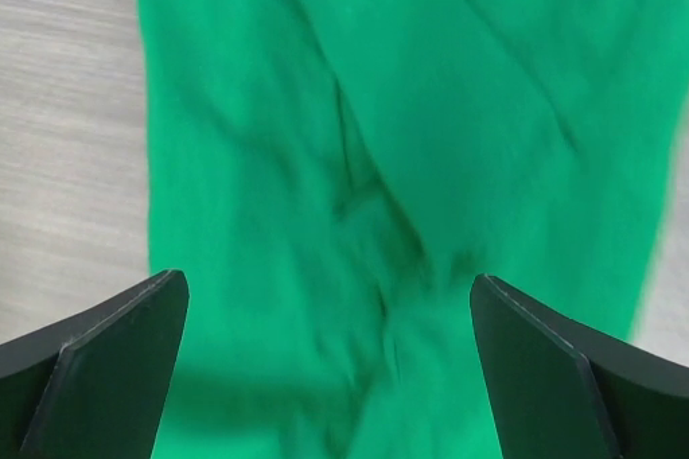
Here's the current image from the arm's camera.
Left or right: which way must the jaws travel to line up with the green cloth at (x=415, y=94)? right
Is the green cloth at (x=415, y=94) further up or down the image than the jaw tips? up
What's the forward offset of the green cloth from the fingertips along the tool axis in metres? 0.089
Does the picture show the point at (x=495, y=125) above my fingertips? yes
